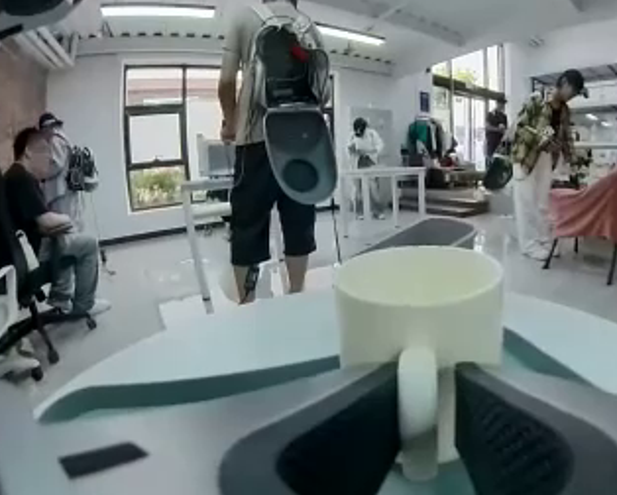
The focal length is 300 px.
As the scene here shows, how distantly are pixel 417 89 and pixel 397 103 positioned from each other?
0.604 meters

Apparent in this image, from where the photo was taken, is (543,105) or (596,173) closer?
(543,105)

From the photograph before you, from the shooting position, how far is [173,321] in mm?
2064

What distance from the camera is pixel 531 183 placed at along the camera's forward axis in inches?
72.09

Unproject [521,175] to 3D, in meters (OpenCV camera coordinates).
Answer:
(1.618, -0.554, 1.838)

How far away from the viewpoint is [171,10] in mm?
2734

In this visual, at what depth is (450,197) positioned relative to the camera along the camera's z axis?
4.342m

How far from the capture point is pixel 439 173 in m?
5.148

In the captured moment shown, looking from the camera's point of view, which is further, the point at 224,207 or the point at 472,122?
the point at 472,122

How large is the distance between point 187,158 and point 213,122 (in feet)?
2.360

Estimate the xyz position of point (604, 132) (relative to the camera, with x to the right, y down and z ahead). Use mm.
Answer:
(3225, -1299, 2057)

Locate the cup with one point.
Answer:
(417, 299)

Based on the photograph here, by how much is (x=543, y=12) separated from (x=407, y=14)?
1.879 metres

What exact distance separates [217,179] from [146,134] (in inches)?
150.12

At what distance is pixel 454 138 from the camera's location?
17.551ft

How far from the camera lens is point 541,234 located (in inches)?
76.01

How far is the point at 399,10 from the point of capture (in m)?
3.153

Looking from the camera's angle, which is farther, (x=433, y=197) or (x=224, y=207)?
(x=433, y=197)
